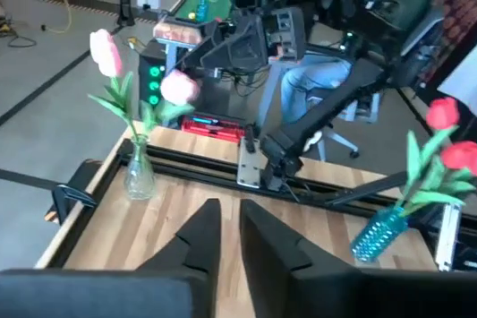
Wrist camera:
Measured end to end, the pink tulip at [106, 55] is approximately 7 centimeters.
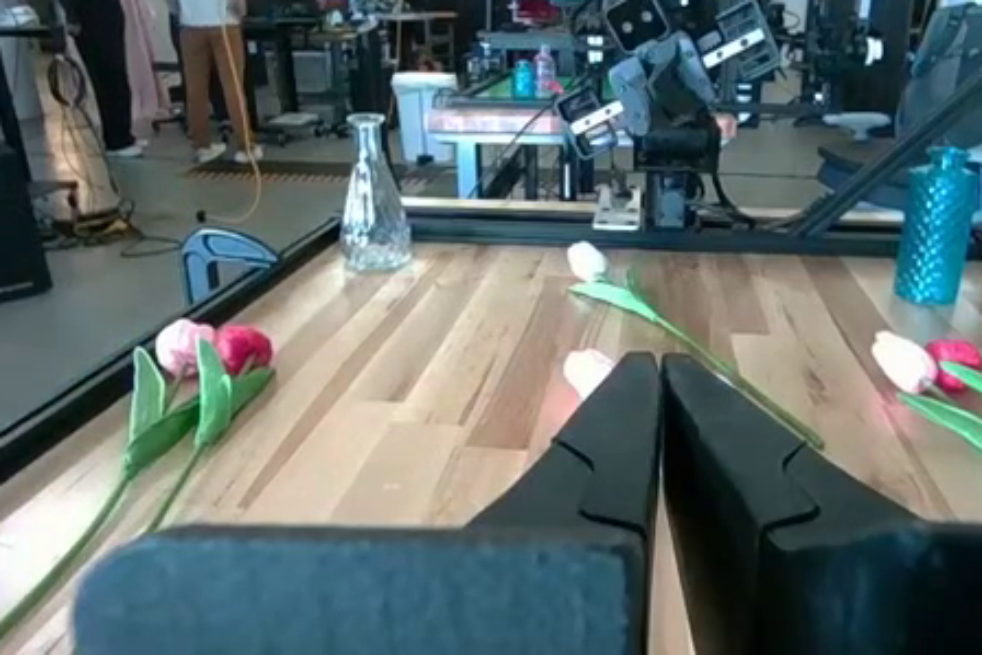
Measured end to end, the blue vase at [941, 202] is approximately 13 centimeters.
